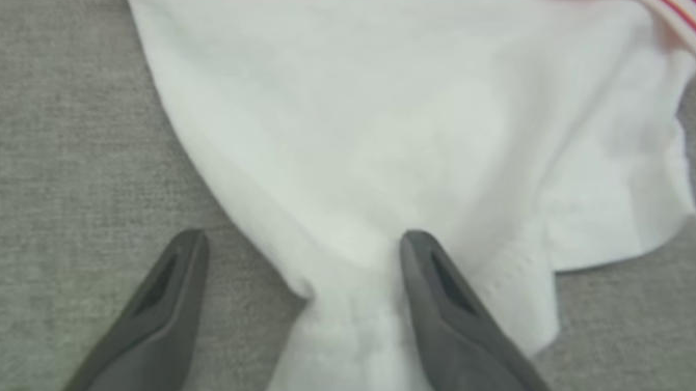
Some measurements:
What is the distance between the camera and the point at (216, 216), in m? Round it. 0.11 m.
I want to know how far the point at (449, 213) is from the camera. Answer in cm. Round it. 12 cm.
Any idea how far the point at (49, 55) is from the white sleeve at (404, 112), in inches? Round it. 3 in.
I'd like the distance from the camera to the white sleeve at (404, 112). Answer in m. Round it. 0.13 m.
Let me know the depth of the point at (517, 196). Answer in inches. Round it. 5 in.
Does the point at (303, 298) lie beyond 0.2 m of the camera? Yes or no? No.
